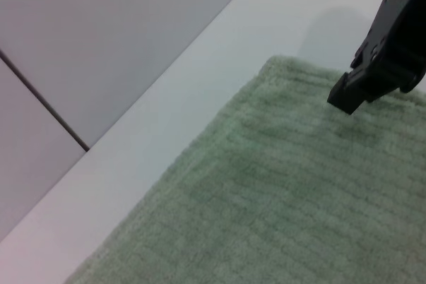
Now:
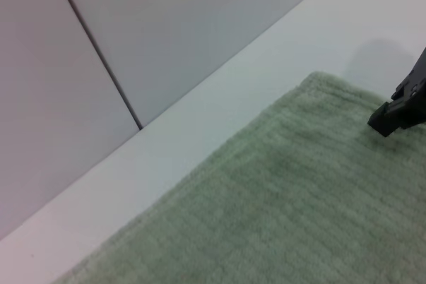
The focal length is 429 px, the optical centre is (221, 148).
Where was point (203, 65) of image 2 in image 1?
[148, 66]
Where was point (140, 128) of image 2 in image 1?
[86, 150]
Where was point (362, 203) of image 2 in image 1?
[344, 206]
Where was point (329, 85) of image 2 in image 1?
[290, 70]
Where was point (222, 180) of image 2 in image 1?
[181, 201]
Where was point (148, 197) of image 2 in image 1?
[98, 233]
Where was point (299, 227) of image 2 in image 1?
[274, 247]
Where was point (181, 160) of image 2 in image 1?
[133, 182]
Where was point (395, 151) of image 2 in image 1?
[375, 137]
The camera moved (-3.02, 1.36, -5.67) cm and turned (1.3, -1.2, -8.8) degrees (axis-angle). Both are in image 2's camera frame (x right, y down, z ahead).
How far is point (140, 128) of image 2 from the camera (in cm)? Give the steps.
Same point in image 1: (86, 150)
Lens distortion: small
Without the rotation = (86, 150) rotated by (-1.3, 1.2, 8.8) degrees = (96, 140)
Parallax in x = 96 - 140 = -44 px
Pixels from centre = 96 - 221 = -125 px
Depth = (focal length × move right - pixels from centre × move ahead) / parallax = (429 × (-3.02) - (-125) × (-5.67)) / (-44) = (-1295.58 - 708.75) / (-44) = -2004.33 / (-44) = 45.6 cm
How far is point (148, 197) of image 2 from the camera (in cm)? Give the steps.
Same point in image 1: (98, 233)
Lens distortion: small
Without the rotation = (98, 233) rotated by (-1.3, 1.2, 8.8) degrees = (95, 223)
Parallax in x = 95 - 148 = -53 px
Pixels from centre = 95 - 221 = -126 px
Depth = (focal length × move right - pixels from centre × move ahead) / parallax = (429 × (-3.02) - (-126) × (-5.67)) / (-53) = (-1295.58 - 714.42) / (-53) = -2010 / (-53) = 37.9 cm
